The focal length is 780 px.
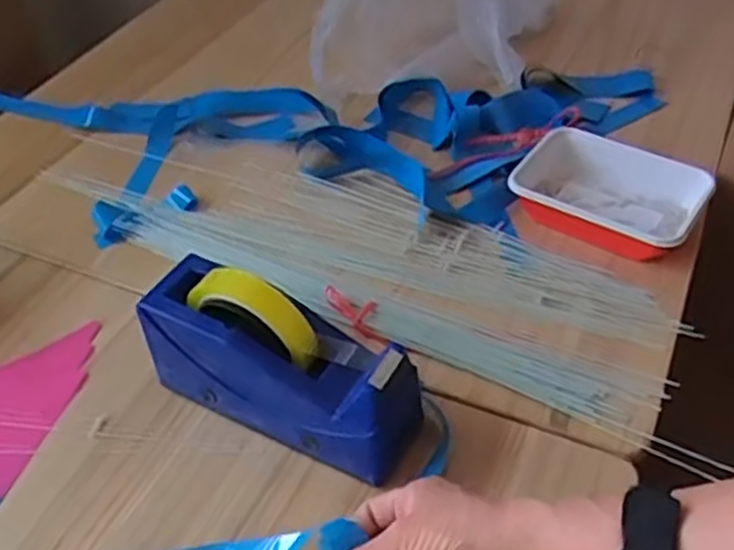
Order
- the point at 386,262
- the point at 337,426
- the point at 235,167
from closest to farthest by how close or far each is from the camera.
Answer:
the point at 337,426
the point at 386,262
the point at 235,167

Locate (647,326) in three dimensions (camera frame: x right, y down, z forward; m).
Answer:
(0.234, 0.043, 0.637)

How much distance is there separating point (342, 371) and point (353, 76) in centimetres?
49.8

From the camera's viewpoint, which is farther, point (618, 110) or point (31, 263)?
point (618, 110)

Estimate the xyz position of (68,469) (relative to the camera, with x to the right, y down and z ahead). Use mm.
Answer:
(-220, 143, 585)

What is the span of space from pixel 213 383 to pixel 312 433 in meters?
0.089

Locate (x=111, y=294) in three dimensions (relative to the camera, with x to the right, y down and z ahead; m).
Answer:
(-0.228, 0.017, 0.708)

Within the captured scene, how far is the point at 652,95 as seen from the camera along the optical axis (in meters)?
0.888

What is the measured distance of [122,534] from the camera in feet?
1.824

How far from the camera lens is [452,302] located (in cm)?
67.4

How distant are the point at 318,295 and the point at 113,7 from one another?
3.951 ft

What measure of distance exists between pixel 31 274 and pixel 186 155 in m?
0.207

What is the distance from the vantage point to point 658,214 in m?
0.731

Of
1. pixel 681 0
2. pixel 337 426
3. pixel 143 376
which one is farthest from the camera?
pixel 681 0

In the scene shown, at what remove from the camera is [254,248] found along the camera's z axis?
2.419 ft

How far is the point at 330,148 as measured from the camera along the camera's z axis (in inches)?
32.94

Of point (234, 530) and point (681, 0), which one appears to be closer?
point (234, 530)

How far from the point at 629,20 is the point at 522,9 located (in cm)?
26.1

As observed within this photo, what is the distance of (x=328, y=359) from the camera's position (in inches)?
20.95

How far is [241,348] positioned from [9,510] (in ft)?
0.662

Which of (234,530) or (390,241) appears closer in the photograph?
(234,530)

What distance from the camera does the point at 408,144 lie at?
2.783ft

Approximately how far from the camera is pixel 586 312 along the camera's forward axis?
0.655 meters
